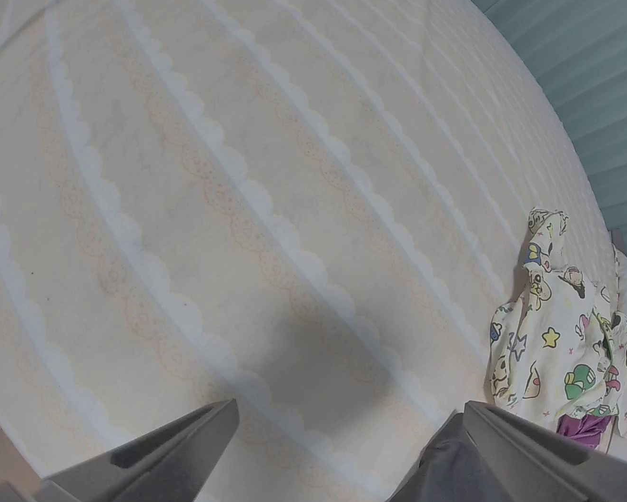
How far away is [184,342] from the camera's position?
124 mm

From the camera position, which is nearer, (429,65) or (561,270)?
(561,270)

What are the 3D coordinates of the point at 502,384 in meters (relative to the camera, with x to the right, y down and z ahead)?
(0.171, 0.118, 0.164)

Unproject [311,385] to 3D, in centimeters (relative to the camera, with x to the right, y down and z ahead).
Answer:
(-0.3, 8.3, 13.9)

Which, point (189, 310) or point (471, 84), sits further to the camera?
point (471, 84)

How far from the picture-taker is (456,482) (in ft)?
0.437

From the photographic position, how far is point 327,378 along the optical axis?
143 millimetres

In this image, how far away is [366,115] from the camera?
0.210 m

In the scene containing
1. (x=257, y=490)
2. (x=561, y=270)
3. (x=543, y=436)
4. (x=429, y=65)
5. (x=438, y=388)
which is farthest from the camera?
(x=429, y=65)

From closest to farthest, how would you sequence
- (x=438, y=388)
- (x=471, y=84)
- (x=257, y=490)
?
(x=257, y=490), (x=438, y=388), (x=471, y=84)

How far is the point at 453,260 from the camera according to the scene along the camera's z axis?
0.204 metres

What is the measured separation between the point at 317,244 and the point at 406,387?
0.125m

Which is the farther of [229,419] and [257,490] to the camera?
[257,490]

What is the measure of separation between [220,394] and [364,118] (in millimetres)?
235

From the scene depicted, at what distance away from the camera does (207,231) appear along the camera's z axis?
144 mm

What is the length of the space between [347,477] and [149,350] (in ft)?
0.503

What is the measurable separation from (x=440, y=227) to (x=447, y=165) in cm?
7.8

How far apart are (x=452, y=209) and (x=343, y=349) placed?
172 mm

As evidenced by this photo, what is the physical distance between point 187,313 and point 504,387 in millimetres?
262

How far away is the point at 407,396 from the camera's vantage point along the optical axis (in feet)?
0.516

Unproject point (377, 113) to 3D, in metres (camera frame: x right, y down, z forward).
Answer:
(0.056, -0.130, 0.215)

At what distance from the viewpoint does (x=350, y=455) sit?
0.437 feet

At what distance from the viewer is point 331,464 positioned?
12.8cm
